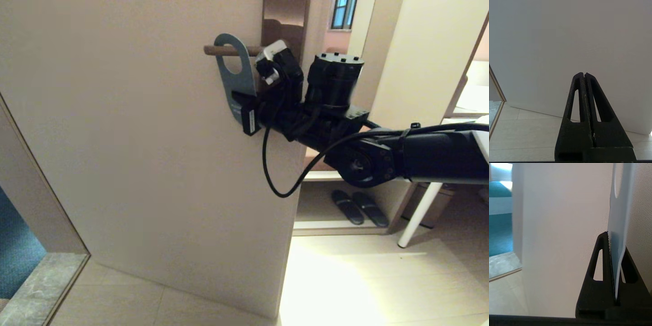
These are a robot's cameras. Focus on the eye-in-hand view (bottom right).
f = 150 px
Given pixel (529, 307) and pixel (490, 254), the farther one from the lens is pixel (490, 254).
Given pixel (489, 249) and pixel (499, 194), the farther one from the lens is pixel (499, 194).
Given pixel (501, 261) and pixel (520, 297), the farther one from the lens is pixel (501, 261).
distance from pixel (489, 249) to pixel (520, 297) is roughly 0.57 m
